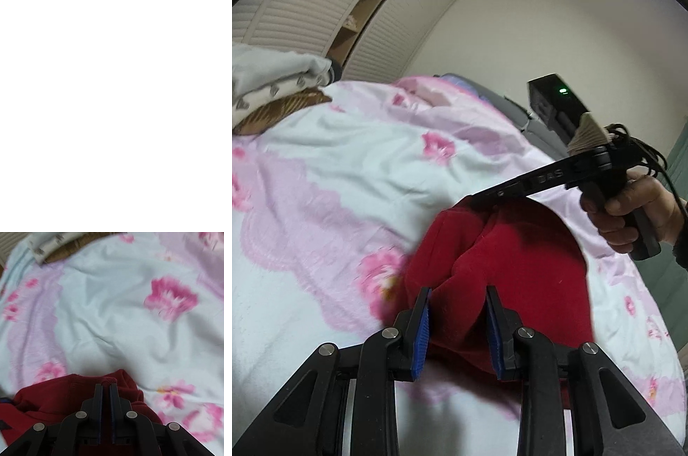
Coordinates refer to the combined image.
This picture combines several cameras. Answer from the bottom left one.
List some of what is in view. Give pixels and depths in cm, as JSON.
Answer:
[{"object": "red garment", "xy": [63, 398], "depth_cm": 13.0}]

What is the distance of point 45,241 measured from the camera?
23.8 cm

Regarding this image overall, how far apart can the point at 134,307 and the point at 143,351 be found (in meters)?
0.063

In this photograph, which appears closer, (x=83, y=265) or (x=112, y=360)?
(x=112, y=360)

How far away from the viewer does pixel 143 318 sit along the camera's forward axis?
0.614ft

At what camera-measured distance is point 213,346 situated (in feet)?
0.489

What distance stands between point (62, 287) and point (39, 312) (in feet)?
0.234

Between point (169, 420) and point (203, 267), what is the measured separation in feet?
0.978

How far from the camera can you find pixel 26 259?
0.330m

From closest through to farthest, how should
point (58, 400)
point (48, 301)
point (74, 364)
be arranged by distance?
point (58, 400)
point (74, 364)
point (48, 301)

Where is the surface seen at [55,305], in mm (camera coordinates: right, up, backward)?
(-108, 76, -243)

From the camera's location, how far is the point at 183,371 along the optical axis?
6.58 inches

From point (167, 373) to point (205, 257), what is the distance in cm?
27.2

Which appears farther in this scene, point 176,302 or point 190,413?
point 176,302

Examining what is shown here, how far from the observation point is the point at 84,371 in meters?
0.197

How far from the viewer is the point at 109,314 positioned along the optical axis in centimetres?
20.3

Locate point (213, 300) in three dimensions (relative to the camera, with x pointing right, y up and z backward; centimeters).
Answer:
(14.3, 6.2, -14.9)

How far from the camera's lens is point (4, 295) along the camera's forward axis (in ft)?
0.980
